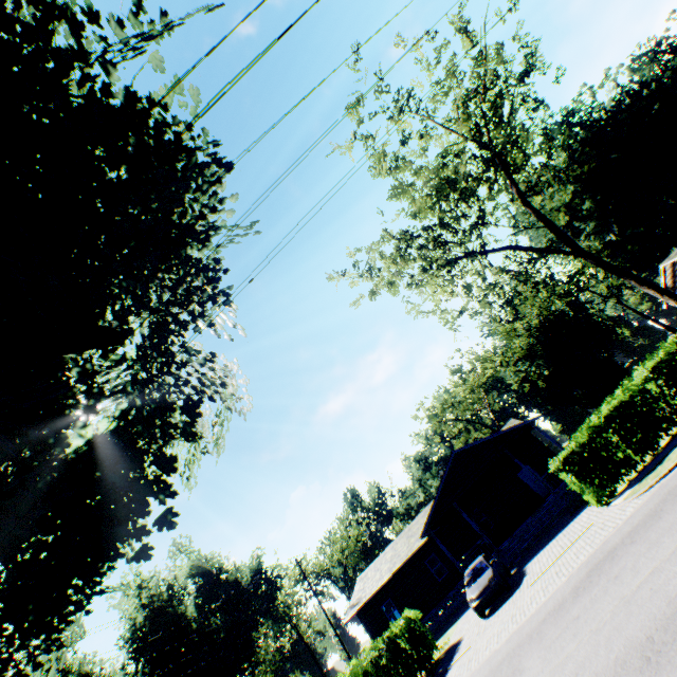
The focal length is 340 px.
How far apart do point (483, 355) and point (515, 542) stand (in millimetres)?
53108

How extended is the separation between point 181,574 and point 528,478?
2746 inches

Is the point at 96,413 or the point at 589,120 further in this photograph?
the point at 589,120

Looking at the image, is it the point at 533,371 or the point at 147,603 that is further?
the point at 147,603

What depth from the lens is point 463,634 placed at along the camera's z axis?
16.2m

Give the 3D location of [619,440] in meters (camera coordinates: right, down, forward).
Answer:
(11.42, 4.15, 13.77)

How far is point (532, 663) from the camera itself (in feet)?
24.7

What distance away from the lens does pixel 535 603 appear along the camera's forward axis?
35.0 ft

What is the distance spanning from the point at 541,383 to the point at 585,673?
53.3m

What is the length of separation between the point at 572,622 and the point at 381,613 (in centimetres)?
2458

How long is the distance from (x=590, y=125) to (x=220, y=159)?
6414 cm

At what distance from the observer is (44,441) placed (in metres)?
9.02

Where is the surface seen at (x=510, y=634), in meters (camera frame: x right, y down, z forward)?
(5.25, 9.03, 10.34)

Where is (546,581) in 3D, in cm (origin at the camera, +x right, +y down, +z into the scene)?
(708, 826, 1152)

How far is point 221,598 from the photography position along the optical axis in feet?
227

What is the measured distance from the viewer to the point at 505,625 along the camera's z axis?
37.2ft

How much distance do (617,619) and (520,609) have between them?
655cm

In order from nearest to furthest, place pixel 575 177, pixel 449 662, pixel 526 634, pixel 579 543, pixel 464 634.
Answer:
1. pixel 526 634
2. pixel 579 543
3. pixel 449 662
4. pixel 464 634
5. pixel 575 177

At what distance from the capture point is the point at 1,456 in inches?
335

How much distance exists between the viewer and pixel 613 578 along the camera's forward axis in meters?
7.64

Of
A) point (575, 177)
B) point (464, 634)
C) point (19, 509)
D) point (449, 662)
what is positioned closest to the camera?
point (19, 509)

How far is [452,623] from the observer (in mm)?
21828

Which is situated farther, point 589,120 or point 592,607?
point 589,120
